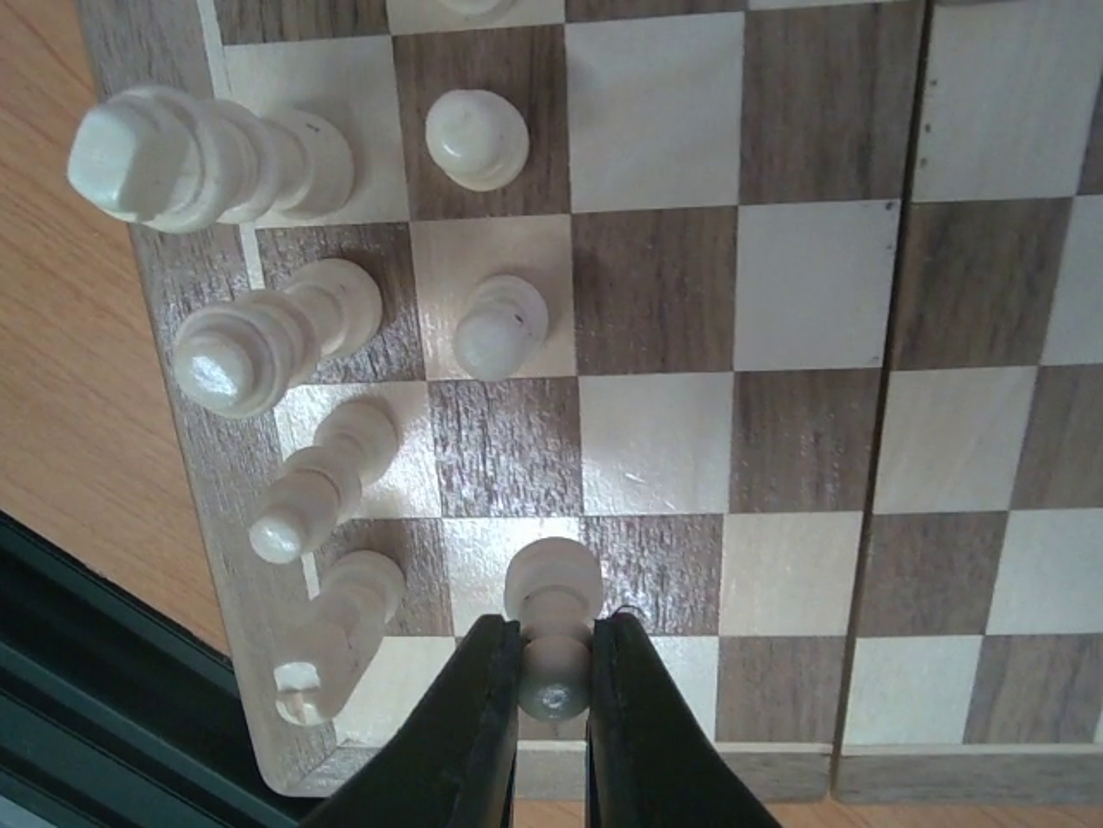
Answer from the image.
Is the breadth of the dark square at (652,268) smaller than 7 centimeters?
yes
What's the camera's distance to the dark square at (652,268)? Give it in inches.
4.9
